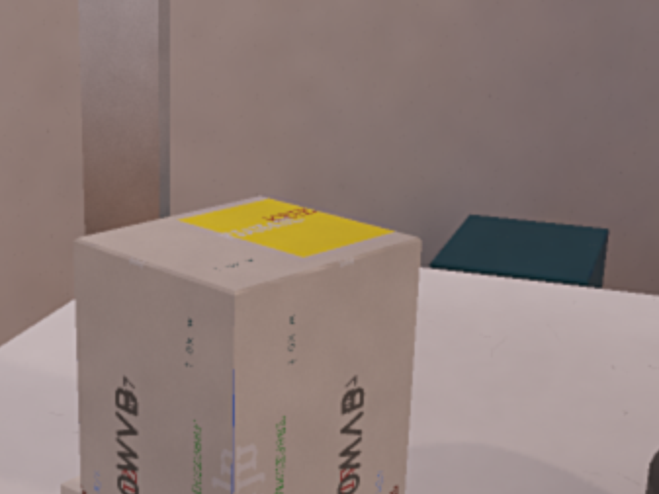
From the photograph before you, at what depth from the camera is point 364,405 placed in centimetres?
35.6

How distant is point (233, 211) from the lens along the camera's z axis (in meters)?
0.379

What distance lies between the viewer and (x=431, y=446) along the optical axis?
0.531m

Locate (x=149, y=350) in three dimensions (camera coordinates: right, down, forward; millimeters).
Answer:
(-46, 27, 334)

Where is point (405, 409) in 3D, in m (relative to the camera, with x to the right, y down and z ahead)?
(0.022, 0.046, 0.372)

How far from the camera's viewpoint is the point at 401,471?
0.377 m

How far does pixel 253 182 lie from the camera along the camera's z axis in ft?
9.557

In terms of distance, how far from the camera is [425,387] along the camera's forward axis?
592 millimetres

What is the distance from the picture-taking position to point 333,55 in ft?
9.624

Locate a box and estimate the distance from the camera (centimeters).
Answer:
[243,448], 32.2 centimeters

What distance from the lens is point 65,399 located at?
562 mm
